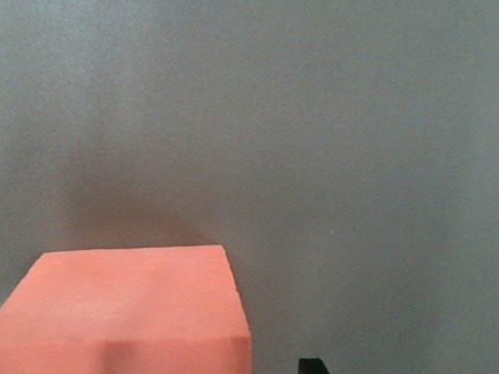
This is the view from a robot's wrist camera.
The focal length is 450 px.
fingers-to-orange block vertical offset, gripper frame: 1.3 inches up
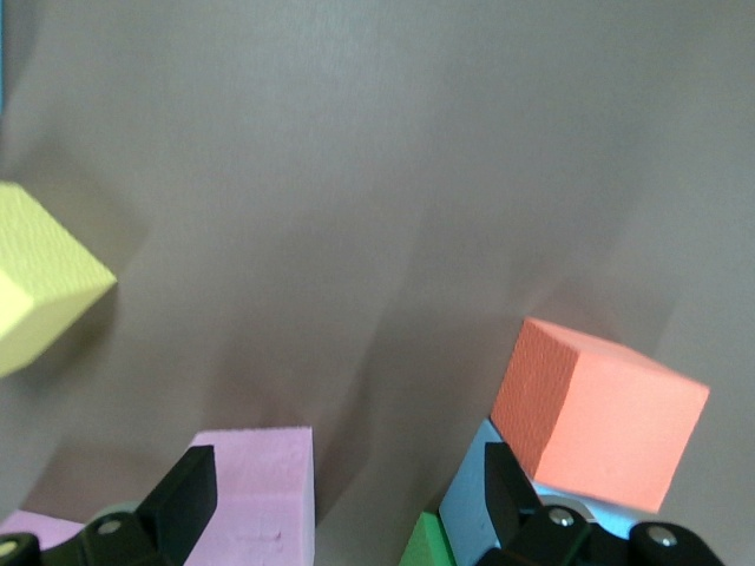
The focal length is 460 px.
fingers-to-pale pink block at (x=261, y=525) vertical offset, gripper frame: 1.6 inches down
